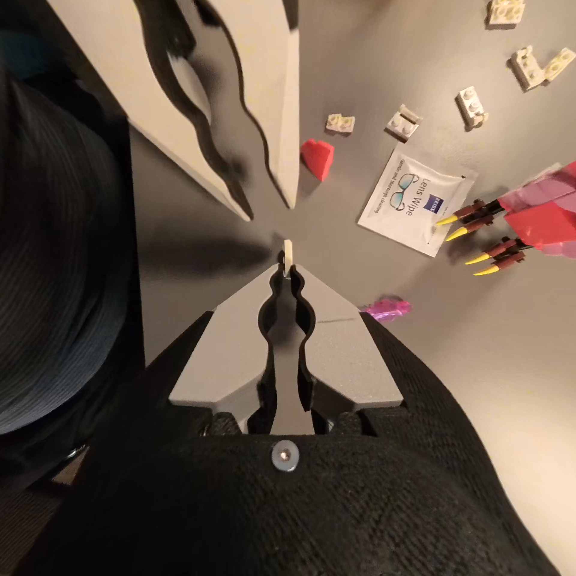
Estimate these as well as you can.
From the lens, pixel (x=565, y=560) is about 13.2 cm away.
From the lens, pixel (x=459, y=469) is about 5.1 cm away.
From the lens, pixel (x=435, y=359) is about 14.4 cm away.
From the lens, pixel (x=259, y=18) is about 7.5 cm away.
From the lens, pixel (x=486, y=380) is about 14.0 cm away.
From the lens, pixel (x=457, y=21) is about 14.8 cm away.
